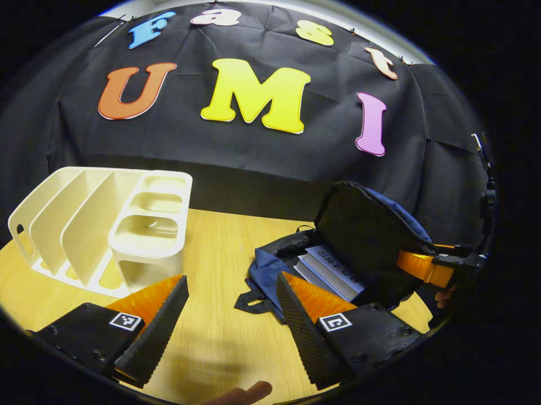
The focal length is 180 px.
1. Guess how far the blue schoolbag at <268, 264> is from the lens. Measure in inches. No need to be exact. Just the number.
13
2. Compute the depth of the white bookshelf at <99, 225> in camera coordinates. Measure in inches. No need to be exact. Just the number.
9
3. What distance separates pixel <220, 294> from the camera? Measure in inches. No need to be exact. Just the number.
11
